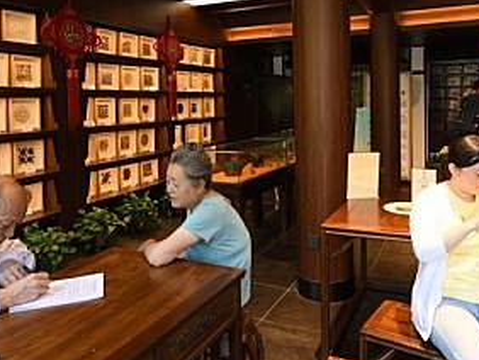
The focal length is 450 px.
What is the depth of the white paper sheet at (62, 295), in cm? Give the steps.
Edges: (8, 309), (104, 293)
Physical size ≈ 33.0 cm
Apparent size = √((104 - 8)² + (309 - 293)²) = 97 px
Depth = focal length · physical size / apparent size = 450 · 33.0 / 97 = 153.1 cm
